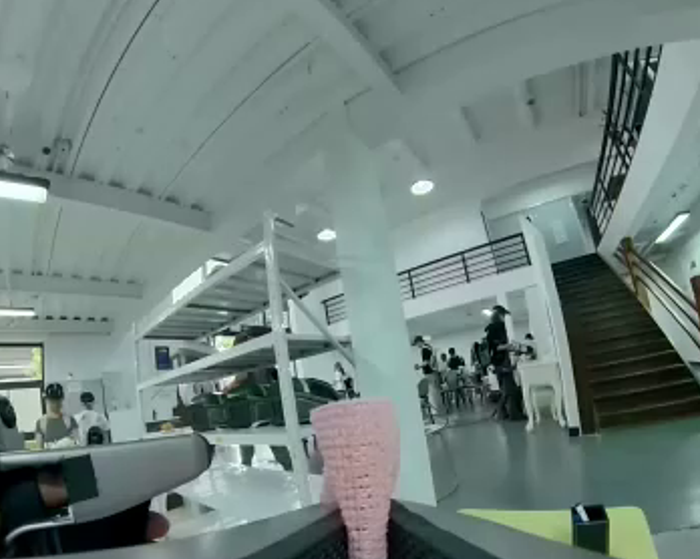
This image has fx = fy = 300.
Estimate how far from the lens pixel [149, 535] is. [feet] -> 0.4 ft
Tell me if pixel [286, 411] is nearer to the camera than 6 ft. -> Yep
Quick one: depth of pixel [383, 79]? [feet] -> 5.4 ft
From where this photo was taken, how far away is pixel [483, 308]? [feet] -> 19.6 ft
For this image, determine the depth of pixel [336, 99]. [feet] -> 6.3 ft
Between pixel [149, 535] and the cloth located at [361, 505], what's the distance? [feet] -> 0.5 ft
Estimate the camera's range to pixel [278, 348]. [feet] -> 4.0 ft
